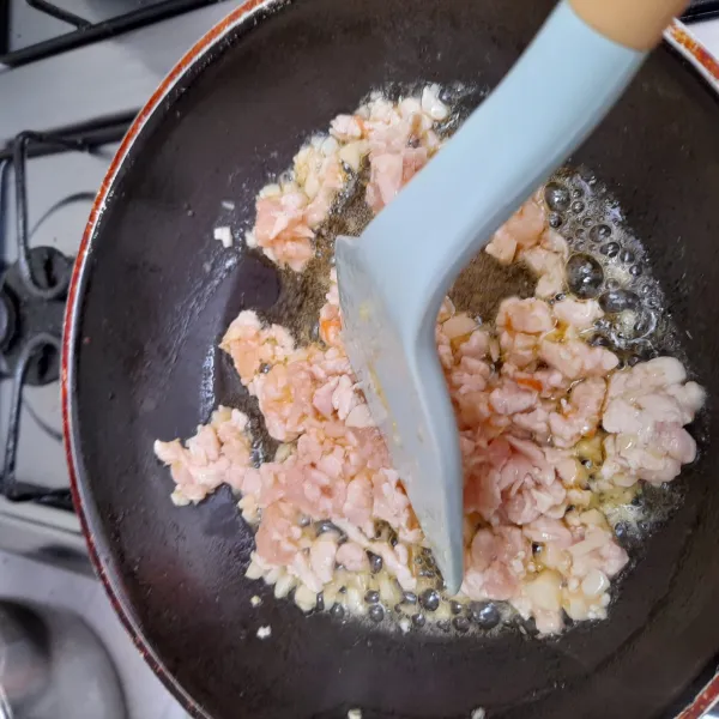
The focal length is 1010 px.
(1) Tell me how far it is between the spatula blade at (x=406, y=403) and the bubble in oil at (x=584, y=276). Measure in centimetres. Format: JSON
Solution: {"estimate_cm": 9.0}
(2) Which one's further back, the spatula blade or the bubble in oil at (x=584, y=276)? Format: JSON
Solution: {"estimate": "bubble in oil"}
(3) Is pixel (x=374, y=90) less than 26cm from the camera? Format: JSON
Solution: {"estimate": false}
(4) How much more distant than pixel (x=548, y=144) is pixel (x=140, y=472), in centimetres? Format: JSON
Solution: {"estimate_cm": 12.0}
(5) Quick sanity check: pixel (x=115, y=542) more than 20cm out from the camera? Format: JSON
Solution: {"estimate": true}
